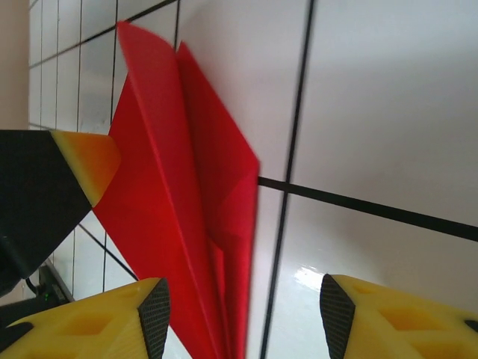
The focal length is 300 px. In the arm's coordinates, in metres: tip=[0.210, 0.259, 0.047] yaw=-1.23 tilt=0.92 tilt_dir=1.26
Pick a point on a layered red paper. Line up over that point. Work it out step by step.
Layered red paper: pixel (208, 197)
Going straight down, the gripper lands at: (311, 270)
Error right in the picture ≈ -0.062 m
Error up in the picture ≈ 0.029 m
Picture right, in the arm's axes = (cos(yaw), sin(yaw)) = (cos(-1.23), sin(-1.23)) = (0.334, -0.942)
Picture up, in the arm's axes = (-sin(yaw), cos(yaw)) = (0.942, 0.334)
Move = error right × picture right + error up × picture up = -0.062 × (0.334, -0.942) + 0.029 × (0.942, 0.334) = (0.007, 0.068) m
Goal = tip + move = (0.210, 0.259) + (0.007, 0.068) = (0.217, 0.327) m
Length of the move = √(0.007² + 0.068²) = 0.068 m
Already lined up (within 0.02 m)? 0.068 ≥ 0.02, so no
